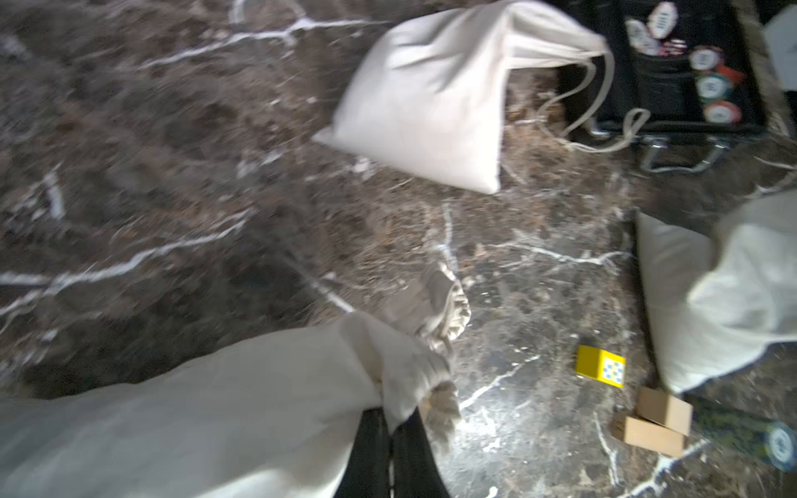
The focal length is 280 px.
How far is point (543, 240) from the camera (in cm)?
32.3
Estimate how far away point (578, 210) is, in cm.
33.9
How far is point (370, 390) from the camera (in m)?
0.095
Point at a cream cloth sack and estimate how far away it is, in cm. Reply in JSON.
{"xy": [419, 113], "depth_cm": 21.3}
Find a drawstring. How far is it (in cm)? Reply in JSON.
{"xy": [637, 116], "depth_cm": 31.9}
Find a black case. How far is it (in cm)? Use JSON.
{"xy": [654, 81], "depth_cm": 38.5}
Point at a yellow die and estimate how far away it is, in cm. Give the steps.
Position in the image: (599, 365)
Edge pixels: (596, 379), (606, 351)
Size in the image = √((606 − 596)² + (379 − 351)²) = 30 px
Physical size ≈ 2.9 cm
Depth = focal length × physical size ÷ size in the image = 280 × 2.9 ÷ 30 = 27.1 cm
